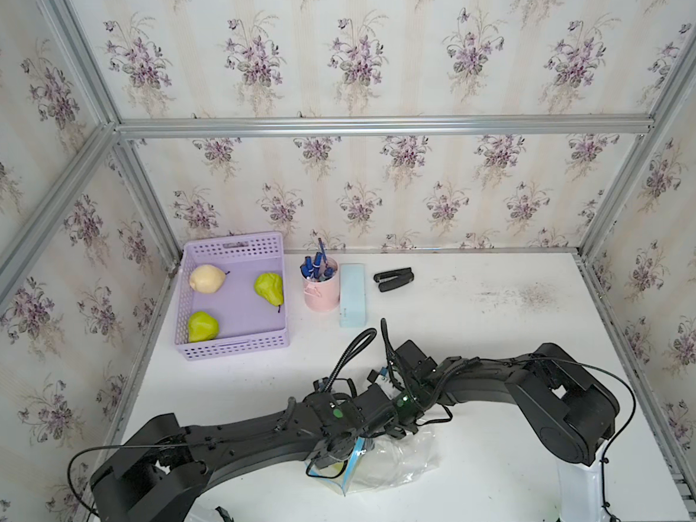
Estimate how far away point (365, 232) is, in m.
1.227
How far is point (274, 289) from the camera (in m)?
1.078
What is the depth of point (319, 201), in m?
1.150
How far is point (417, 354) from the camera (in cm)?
80.8
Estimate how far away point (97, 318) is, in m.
0.930
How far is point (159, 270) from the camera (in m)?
1.198
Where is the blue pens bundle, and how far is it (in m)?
(318, 268), 1.075 m
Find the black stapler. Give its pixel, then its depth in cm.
(394, 278), 113.4 cm
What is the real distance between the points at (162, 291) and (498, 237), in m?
0.960
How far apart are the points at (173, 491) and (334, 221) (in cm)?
87.4
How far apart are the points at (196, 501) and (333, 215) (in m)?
0.866
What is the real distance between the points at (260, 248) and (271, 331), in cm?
30.9
